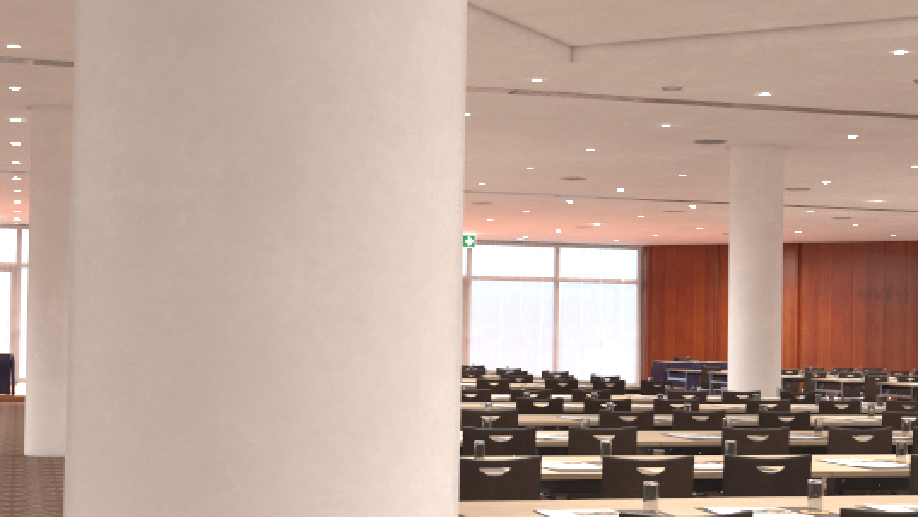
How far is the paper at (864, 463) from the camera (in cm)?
774.4
